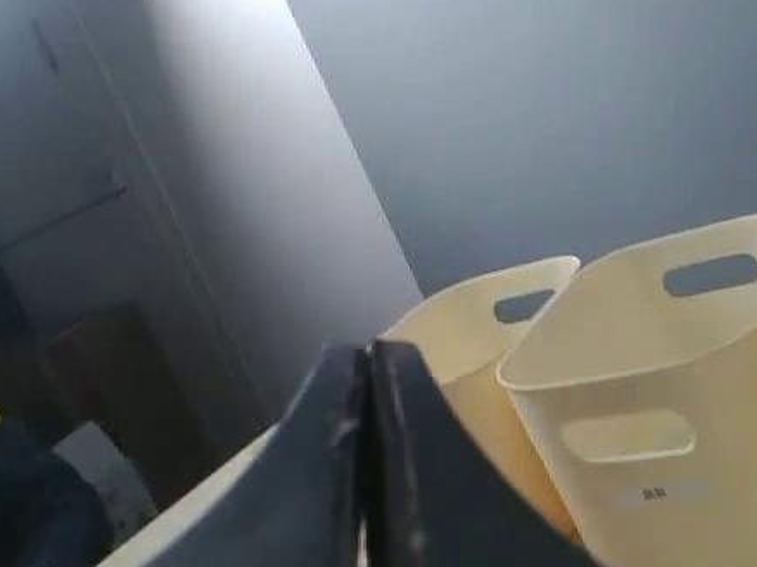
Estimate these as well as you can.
* **the bins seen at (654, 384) left or right of hand:** right
* **TCP to the bins along tool axis (inches):** 11.7
